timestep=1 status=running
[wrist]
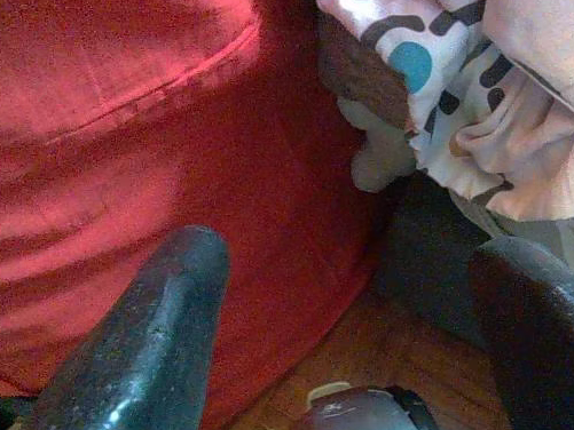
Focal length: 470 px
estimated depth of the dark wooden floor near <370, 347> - 0.59 m
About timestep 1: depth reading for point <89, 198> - 0.23 m
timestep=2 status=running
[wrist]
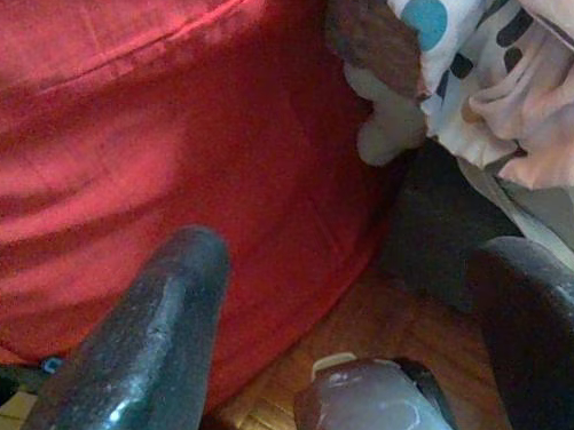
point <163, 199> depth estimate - 0.28 m
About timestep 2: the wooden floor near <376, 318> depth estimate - 0.59 m
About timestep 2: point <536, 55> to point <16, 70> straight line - 0.23 m
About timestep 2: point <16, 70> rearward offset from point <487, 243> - 0.07 m
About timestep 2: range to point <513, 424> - 0.08 m
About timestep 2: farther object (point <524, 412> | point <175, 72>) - Point <175, 72>
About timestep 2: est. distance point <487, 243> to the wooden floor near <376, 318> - 0.51 m
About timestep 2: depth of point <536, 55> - 0.23 m
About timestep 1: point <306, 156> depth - 0.39 m
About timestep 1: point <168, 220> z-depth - 0.28 m
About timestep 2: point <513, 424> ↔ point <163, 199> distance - 0.23 m
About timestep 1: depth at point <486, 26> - 0.23 m
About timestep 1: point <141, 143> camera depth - 0.23 m
